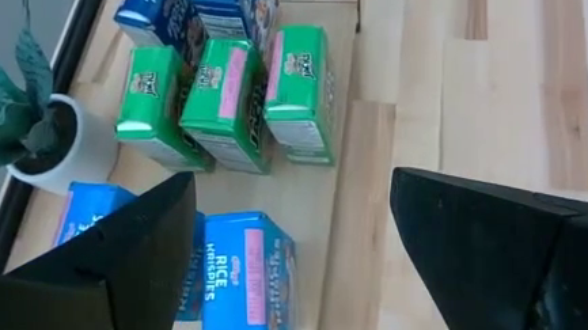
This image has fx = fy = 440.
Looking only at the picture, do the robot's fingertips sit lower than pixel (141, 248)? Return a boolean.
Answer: False
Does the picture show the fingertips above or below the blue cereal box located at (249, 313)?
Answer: Above
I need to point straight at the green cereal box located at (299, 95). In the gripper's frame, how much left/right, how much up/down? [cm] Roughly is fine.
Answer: Right by 2 cm, then down by 4 cm
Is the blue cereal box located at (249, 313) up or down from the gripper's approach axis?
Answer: Down
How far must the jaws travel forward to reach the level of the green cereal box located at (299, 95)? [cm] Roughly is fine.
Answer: About 19 cm
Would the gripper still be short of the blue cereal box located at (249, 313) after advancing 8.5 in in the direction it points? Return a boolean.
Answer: False
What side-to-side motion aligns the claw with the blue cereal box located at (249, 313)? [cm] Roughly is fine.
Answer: Left by 1 cm
